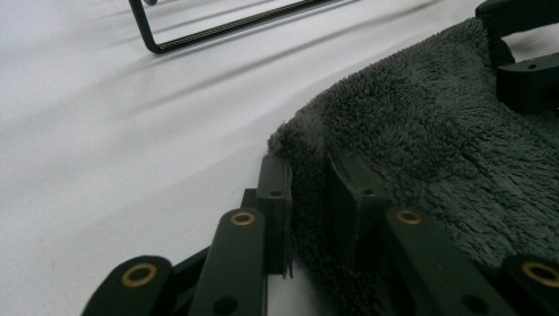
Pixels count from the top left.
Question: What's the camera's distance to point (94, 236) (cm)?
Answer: 9.7 centimeters

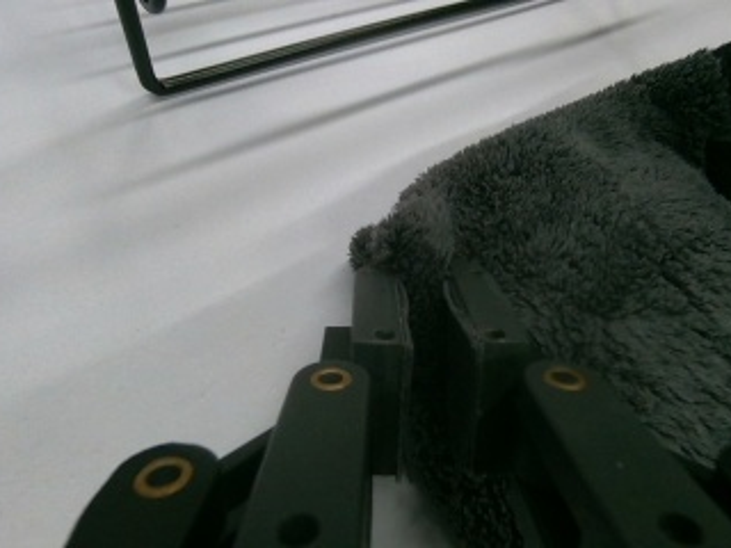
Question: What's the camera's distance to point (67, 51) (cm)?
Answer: 13.9 centimeters

